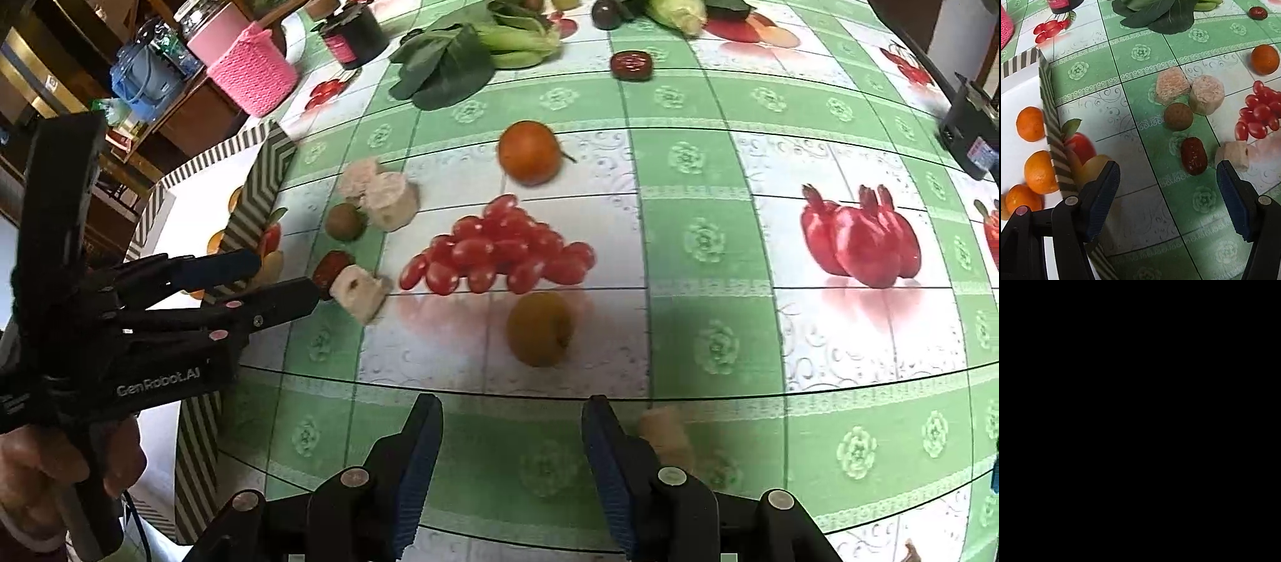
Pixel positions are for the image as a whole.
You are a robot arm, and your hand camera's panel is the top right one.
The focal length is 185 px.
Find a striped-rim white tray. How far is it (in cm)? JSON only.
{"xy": [1045, 86], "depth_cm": 13.1}
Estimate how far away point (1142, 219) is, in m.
0.124
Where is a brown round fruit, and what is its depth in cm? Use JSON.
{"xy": [1178, 116], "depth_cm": 13.8}
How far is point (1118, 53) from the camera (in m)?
0.178
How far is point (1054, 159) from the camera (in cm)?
10.4
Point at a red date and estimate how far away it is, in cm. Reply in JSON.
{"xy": [1193, 155], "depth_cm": 13.1}
